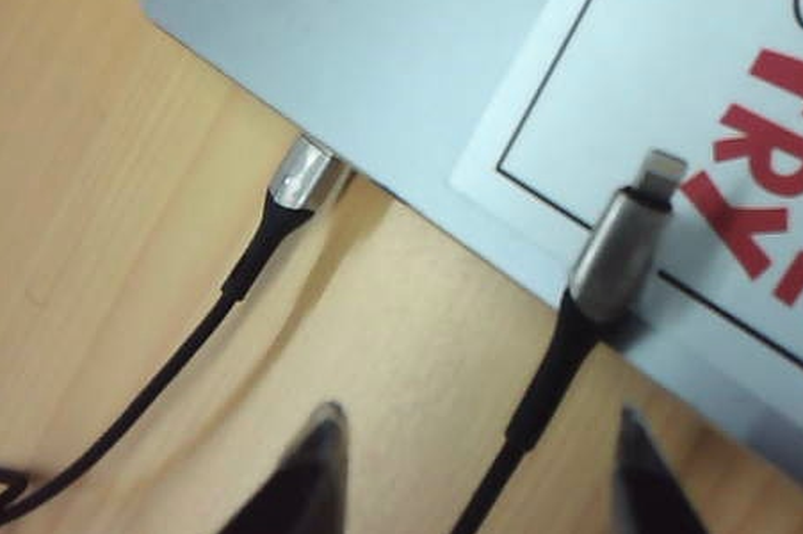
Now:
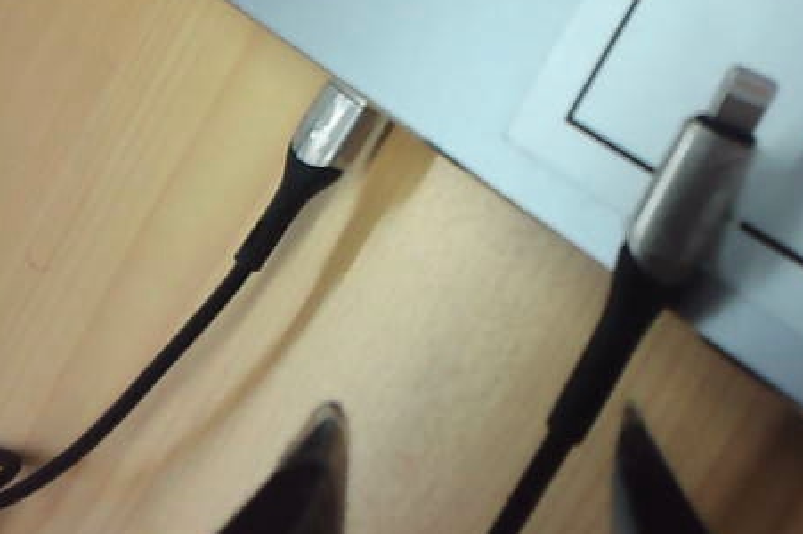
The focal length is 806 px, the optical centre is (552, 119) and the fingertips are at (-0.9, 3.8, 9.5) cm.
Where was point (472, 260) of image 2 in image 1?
[426, 286]
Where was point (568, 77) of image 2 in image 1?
[496, 134]
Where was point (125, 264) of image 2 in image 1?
[120, 296]
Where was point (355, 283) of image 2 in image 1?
[327, 308]
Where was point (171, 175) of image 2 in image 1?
[161, 215]
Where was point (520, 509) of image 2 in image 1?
[481, 507]
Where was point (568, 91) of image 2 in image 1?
[496, 146]
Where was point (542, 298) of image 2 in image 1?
[484, 316]
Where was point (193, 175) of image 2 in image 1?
[180, 215]
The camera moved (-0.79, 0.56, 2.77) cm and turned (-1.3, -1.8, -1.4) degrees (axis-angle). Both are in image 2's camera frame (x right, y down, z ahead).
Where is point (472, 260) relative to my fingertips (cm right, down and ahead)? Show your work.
Match in image 1: (426, 286)
Lens distortion: small
With the camera's turn undone = (426, 286) rotated by (1.3, 1.8, 1.4) degrees = (449, 264)
Disparity in x = 449 - 472 = -23 px
Pixels from centre = 449 - 552 = -103 px
Depth = (focal length * move right - pixels from centre * move ahead) / disparity = (806 * (-0.79) - (-103) * 2.77) / (-23) = (-636.74 - (-285.31)) / (-23) = -351.43 / (-23) = 15.3 cm
Right of the camera = (x - centre x) * depth / focal length = (472 - 552) * 15.3 / 806 = -1.5 cm
Down from the camera = (y - centre y) * depth / focal length = (260 - 119) * 15.3 / 806 = 2.7 cm
Offset = (right, down, depth) - fingertips = (-1.5, 2.7, 15.3) - (-0.9, 3.8, 9.5) = (-0.6, -1.1, 5.8) cm
Between the fingers? no
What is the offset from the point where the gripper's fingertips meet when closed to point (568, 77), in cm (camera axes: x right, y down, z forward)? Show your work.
Match in image 1: (496, 134)
Lens distortion: small
With the camera's turn undone = (496, 134) rotated by (1.3, 1.8, 1.4) degrees = (521, 115)
Disparity in x = 521 - 568 = -47 px
Pixels from centre = 521 - 552 = -31 px
Depth = (focal length * move right - pixels from centre * move ahead) / disparity = (806 * (-0.79) - (-31) * 2.77) / (-47) = (-636.74 - (-85.87)) / (-47) = -550.87 / (-47) = 11.7 cm
Right of the camera = (x - centre x) * depth / focal length = (568 - 552) * 11.7 / 806 = 0.2 cm
Down from the camera = (y - centre y) * depth / focal length = (77 - 119) * 11.7 / 806 = -0.6 cm
Offset = (right, down, depth) - fingertips = (0.2, -0.6, 11.7) - (-0.9, 3.8, 9.5) = (1.1, -4.4, 2.2) cm
Between the fingers? no
